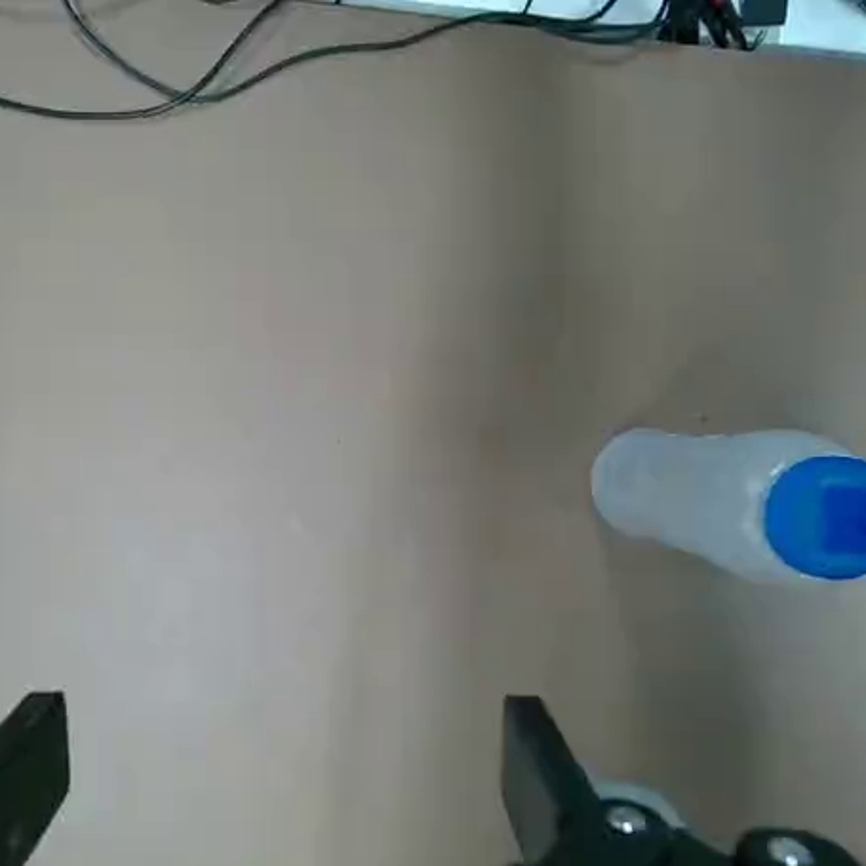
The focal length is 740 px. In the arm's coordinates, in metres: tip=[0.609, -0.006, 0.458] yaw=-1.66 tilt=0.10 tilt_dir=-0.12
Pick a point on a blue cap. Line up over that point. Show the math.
Blue cap: pixel (840, 518)
Going straight down, the gripper lands at: (326, 513)
Error right in the image ≈ 0.255 m
Error up in the image ≈ 0.020 m
Image right, in the arm's axes = (cos(yaw), sin(yaw)) = (cos(-1.66), sin(-1.66)) = (-0.089, -0.996)
Image up, in the arm's axes = (-sin(yaw), cos(yaw)) = (0.996, -0.089)
Move = error right × image right + error up × image up = 0.255 × (-0.089, -0.996) + 0.020 × (0.996, -0.089) = (-0.003, -0.256) m
Target = tip + move = (0.609, -0.006) + (-0.003, -0.256) = (0.606, -0.262) m
Distance to move = √((-0.003)² + (-0.256)²) = 0.256 m
Lined up before moving (within 0.02 m)? 0.256 ≥ 0.02, so no
